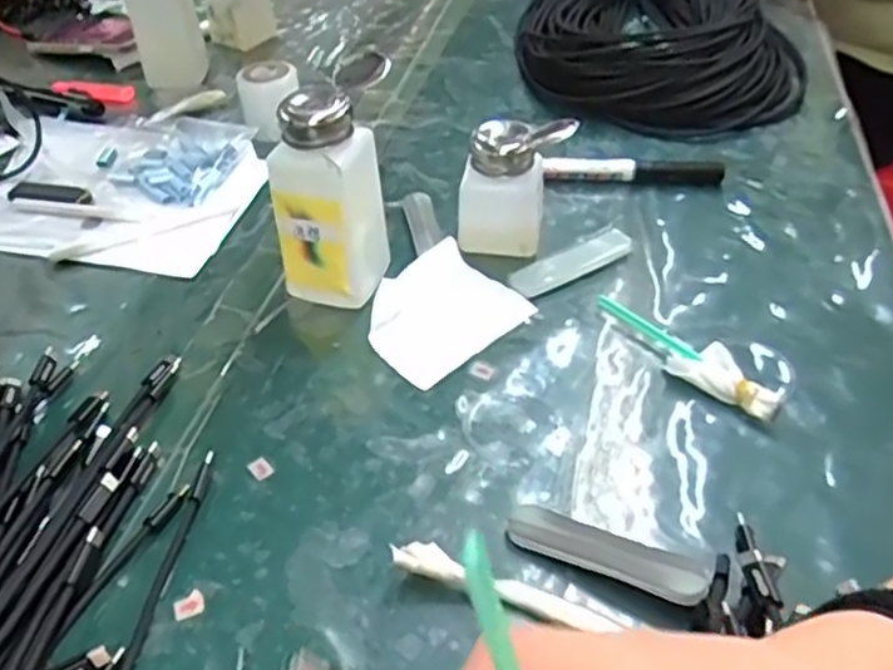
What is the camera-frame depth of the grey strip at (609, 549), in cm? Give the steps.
Opposite edges: (508, 522), (708, 589)
True span across the line of sight ≈ 9.0 cm
Apparent span = √((708 − 508)² + (589 − 522)²) = 211 px
Focal length ≈ 780 px
Depth = focal length × true span / apparent span = 780 × 9.0 / 211 = 33.3 cm
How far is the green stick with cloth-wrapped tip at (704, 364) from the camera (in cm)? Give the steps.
Opposite edges: (598, 303), (783, 403)
True span across the line of sight ≈ 11.4 cm
Apparent span = √((783 − 598)² + (403 − 303)²) = 210 px
Depth = focal length × true span / apparent span = 780 × 11.4 / 210 = 42.3 cm
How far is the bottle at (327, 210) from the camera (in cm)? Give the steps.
Opposite edges: (312, 84), (341, 308)
True span across the line of sight ≈ 13.2 cm
Apparent span = √((341 − 312)² + (308 − 84)²) = 226 px
Depth = focal length × true span / apparent span = 780 × 13.2 / 226 = 45.6 cm
